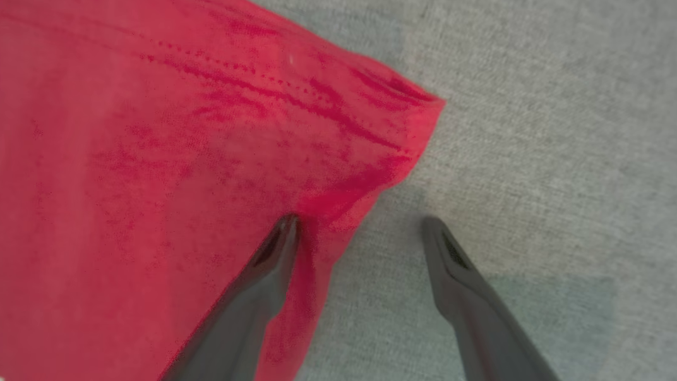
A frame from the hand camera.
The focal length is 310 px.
Please report the distance between the lens and the point at (226,254). No need to be exact.

About 0.10 metres.

the point at (389,261) further than 0.2 metres from cam
(Y/N)

N.

Estimate how far the point at (288,169) lies from the point at (403,58) in the physical scene. No need to be exact.

About 0.05 metres.

Distance of the point at (403,58) from the lens? No need to be exact.

About 0.09 metres.

